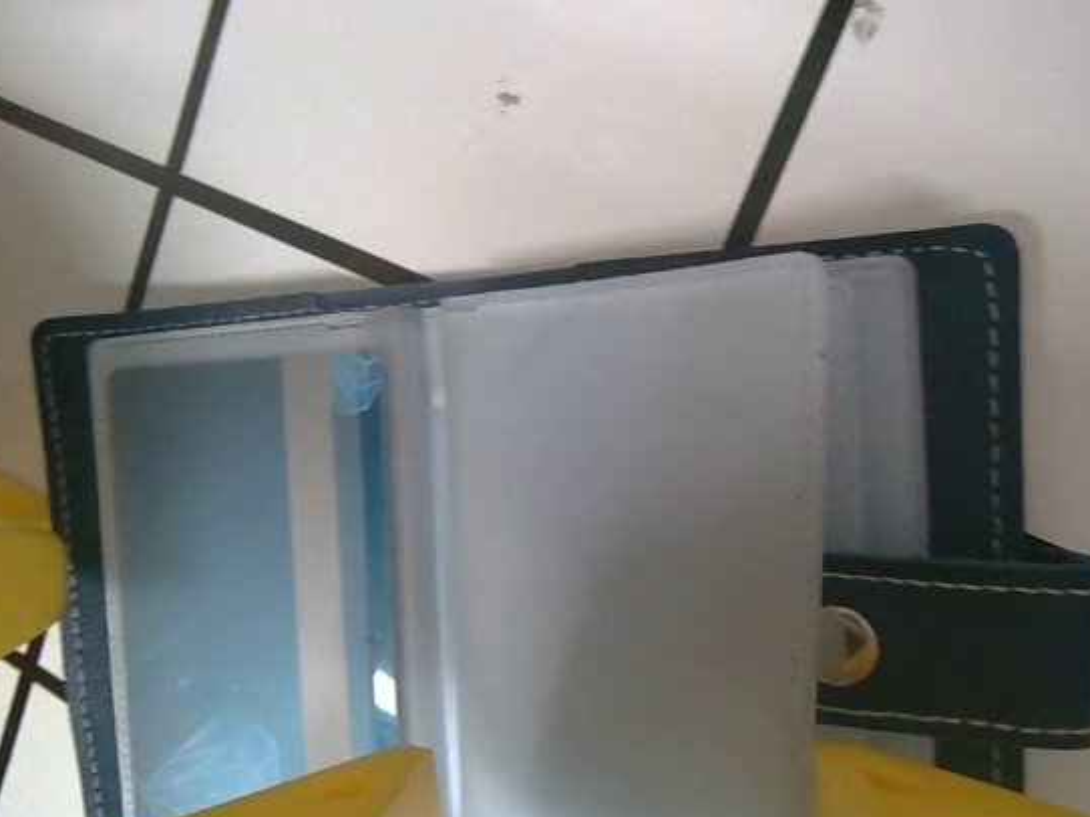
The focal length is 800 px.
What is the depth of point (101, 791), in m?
0.146
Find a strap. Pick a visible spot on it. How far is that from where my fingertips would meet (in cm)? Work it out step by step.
Where the fingertips would meet: pixel (614, 784), depth ≈ 9.3 cm
Strap: pixel (992, 644), depth ≈ 9.0 cm
Ahead = object depth - fingertip depth = 9.0 - 9.3 = -0.3 cm
Right of the fingertips ≈ 4.3 cm
Down from the fingertips ≈ -1.7 cm
Straight-line distance = sqrt(ahead^2 + right^2 + down^2) = sqrt((-0.3)^2 + 4.3^2 + (-1.7)^2) = 4.6 cm
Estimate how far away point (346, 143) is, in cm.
12.9
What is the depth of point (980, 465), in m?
0.099
